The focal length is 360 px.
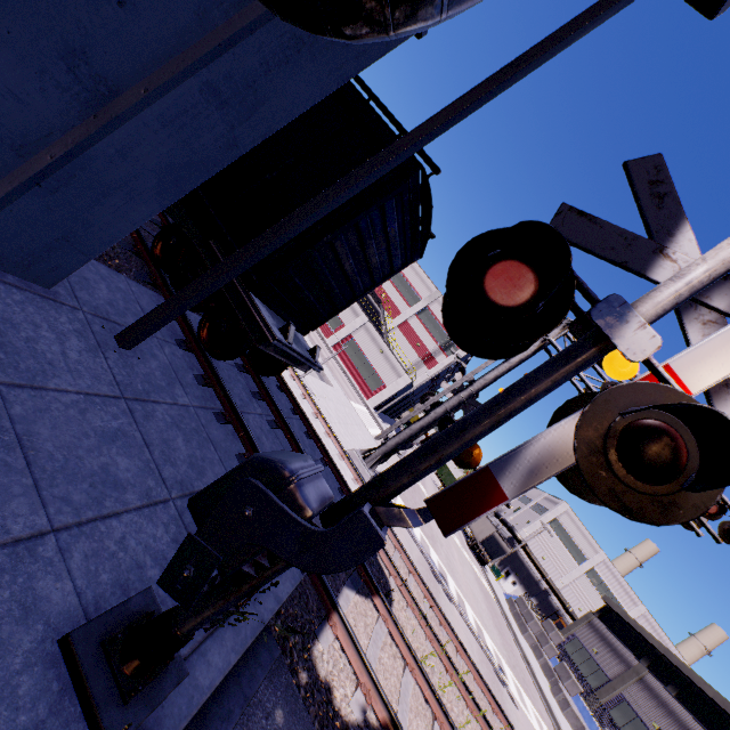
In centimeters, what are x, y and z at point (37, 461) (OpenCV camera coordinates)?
(-245, 72, 272)

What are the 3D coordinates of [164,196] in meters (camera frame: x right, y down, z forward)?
(-2.12, -1.79, 3.87)

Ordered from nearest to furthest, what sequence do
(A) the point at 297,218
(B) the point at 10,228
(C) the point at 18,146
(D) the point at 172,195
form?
1. (C) the point at 18,146
2. (B) the point at 10,228
3. (D) the point at 172,195
4. (A) the point at 297,218

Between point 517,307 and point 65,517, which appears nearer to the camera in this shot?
point 517,307

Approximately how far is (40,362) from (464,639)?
15.0 meters

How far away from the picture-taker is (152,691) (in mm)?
2375

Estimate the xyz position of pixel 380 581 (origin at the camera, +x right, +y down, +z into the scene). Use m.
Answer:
(0.35, 4.86, 8.21)

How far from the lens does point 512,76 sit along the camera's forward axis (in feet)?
14.6

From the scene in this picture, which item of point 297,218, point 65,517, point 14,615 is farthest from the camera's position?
point 297,218

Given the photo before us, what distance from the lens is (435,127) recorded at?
14.6ft

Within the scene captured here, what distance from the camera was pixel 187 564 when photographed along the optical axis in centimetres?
210

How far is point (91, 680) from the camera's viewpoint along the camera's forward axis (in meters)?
2.12

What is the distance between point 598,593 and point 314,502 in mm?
68264

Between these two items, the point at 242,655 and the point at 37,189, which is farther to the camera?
the point at 242,655

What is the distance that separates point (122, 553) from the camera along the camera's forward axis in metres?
2.88

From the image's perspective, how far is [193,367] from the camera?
19.8ft

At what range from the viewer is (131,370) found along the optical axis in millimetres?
4473

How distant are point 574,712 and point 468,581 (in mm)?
9969

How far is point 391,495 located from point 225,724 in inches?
102

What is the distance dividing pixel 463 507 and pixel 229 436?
14.4 ft

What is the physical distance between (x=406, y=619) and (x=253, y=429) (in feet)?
18.2

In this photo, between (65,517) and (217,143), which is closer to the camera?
(65,517)

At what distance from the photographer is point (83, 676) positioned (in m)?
2.11
